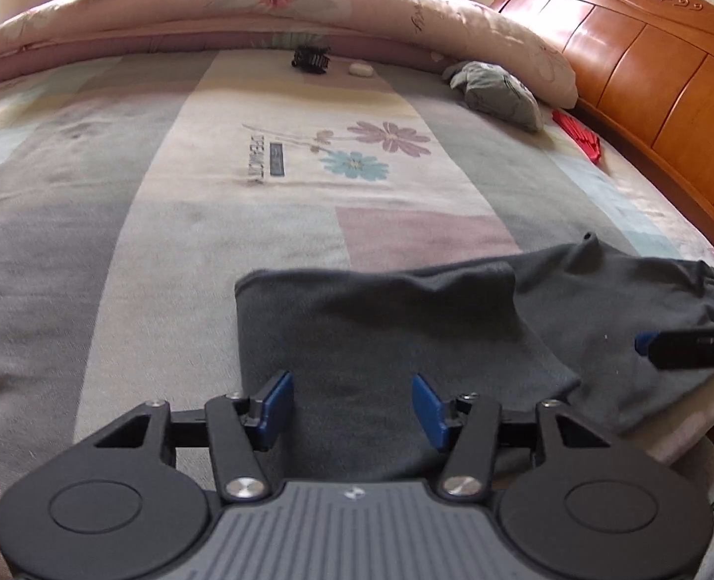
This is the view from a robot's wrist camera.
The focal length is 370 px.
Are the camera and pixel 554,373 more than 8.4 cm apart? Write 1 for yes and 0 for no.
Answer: 1
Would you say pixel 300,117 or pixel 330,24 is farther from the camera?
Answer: pixel 330,24
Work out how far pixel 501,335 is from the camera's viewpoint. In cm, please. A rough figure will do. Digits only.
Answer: 21
